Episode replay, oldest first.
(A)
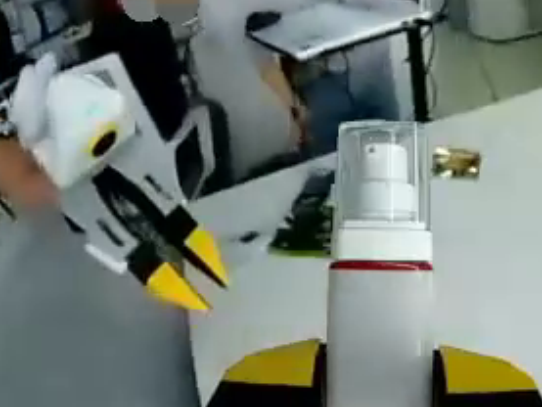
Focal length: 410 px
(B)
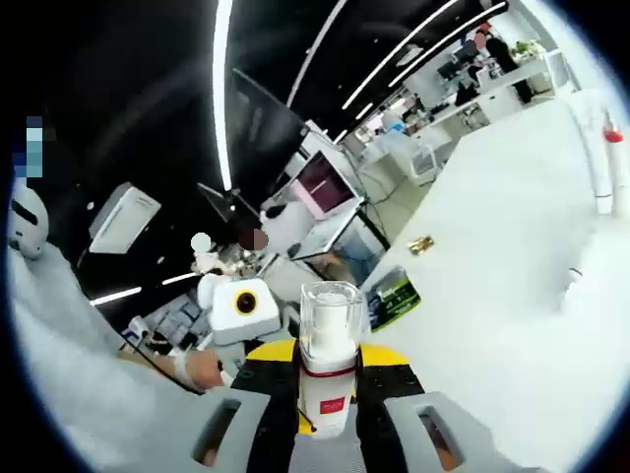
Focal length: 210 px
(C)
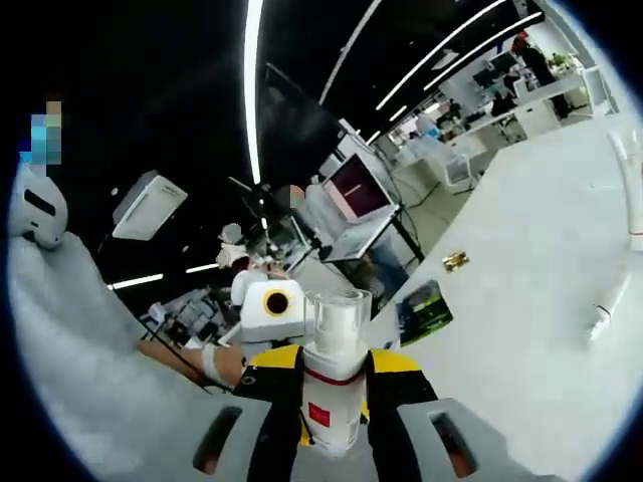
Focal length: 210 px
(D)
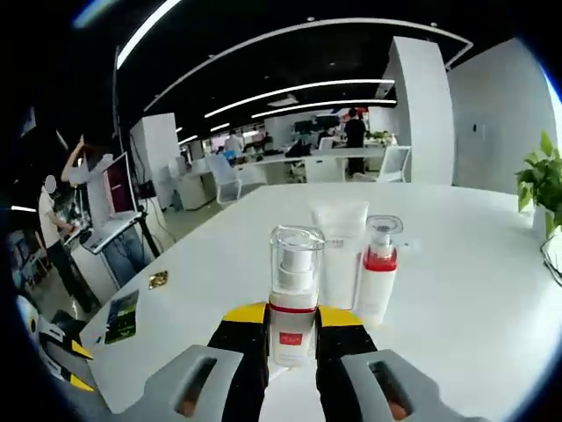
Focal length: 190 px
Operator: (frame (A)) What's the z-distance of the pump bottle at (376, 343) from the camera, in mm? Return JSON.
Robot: {"result_mm": 98}
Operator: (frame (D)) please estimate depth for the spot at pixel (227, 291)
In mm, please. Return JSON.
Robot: {"result_mm": 339}
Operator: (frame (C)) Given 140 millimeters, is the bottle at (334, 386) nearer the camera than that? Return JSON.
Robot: {"result": true}
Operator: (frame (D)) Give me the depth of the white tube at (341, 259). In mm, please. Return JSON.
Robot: {"result_mm": 194}
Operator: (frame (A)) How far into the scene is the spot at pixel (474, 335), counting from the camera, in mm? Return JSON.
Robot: {"result_mm": 270}
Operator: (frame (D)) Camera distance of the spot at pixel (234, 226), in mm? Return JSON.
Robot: {"result_mm": 628}
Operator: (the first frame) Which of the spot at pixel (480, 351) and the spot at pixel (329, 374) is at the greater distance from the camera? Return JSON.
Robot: {"result": "spot at pixel (480, 351)"}
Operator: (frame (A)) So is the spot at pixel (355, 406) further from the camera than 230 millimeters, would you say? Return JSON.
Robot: {"result": false}
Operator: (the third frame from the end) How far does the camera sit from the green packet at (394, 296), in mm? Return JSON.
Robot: {"result_mm": 410}
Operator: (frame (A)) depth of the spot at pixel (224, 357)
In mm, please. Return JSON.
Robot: {"result_mm": 326}
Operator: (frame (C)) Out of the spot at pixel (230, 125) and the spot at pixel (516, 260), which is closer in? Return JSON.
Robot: {"result": "spot at pixel (516, 260)"}
